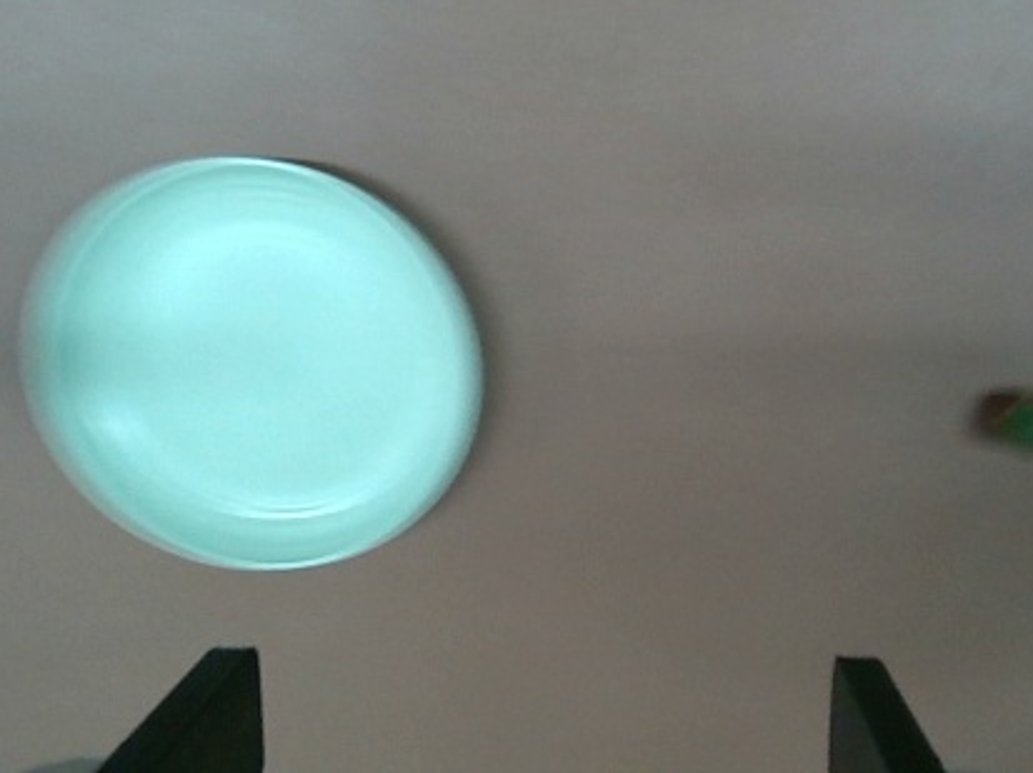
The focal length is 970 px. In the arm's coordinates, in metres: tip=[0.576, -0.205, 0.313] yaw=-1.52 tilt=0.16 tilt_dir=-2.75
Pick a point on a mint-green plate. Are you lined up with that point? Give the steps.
Mint-green plate: pixel (253, 363)
Where the gripper would land: (552, 321)
Offset right in the image ≈ -0.143 m
Offset up in the image ≈ -0.016 m
Image right, in the arm's axes = (cos(yaw), sin(yaw)) = (cos(-1.52), sin(-1.52)) = (0.051, -0.999)
Image up, in the arm's axes = (-sin(yaw), cos(yaw)) = (0.999, 0.051)
Move = offset right · image right + offset up · image up = -0.143 · (0.051, -0.999) + (-0.016) · (0.999, 0.051) = (-0.023, 0.142) m
Target = tip + move = (0.576, -0.205) + (-0.023, 0.142) = (0.553, -0.063) m
Length of the move = √((-0.023)² + 0.142²) = 0.144 m
Lined up (within 0.02 m)? 0.144 ≥ 0.02, so no
